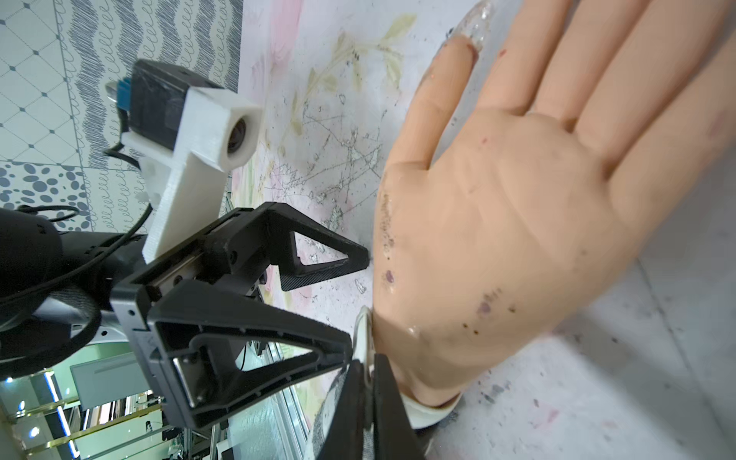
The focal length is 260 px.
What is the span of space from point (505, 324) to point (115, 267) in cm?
20.1

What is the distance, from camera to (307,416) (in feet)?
0.970

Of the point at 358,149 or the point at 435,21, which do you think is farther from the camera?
the point at 358,149

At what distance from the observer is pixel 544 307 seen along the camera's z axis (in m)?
0.075

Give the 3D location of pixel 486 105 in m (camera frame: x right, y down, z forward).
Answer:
(0.044, -0.041, 0.094)

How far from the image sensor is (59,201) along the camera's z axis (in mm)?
513

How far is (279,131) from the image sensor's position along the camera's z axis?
1.136ft

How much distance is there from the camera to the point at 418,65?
0.151m

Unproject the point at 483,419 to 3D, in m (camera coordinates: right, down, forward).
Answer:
(0.058, 0.089, 0.126)

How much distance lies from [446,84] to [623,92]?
5.3cm

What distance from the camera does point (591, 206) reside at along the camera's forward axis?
6.6 cm

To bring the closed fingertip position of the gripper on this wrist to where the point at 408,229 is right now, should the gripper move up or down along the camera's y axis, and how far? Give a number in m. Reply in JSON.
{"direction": "up", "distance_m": 0.049}

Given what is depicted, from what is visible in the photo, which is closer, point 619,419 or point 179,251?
point 619,419

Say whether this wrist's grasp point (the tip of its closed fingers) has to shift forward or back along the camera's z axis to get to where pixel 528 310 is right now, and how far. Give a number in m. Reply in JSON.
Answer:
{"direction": "back", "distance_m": 0.019}

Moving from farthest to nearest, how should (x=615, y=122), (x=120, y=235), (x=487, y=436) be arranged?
(x=120, y=235) > (x=487, y=436) > (x=615, y=122)

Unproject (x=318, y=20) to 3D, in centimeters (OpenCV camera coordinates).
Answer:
(-4.4, -18.3, 24.7)

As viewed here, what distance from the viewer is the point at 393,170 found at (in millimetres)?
110

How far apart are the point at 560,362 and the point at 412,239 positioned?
7.3cm

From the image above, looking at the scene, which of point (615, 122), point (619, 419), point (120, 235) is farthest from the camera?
point (120, 235)

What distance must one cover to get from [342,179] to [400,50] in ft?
0.324

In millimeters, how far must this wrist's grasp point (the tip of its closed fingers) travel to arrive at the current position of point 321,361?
31

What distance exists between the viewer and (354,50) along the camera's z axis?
20.3cm

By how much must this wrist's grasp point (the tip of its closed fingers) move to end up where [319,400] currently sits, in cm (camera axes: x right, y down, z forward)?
(-4.8, 12.1, 17.6)

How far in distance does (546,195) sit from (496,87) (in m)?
0.042

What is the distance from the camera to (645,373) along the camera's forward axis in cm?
8.2

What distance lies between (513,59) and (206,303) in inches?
5.66

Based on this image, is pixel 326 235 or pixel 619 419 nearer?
pixel 619 419
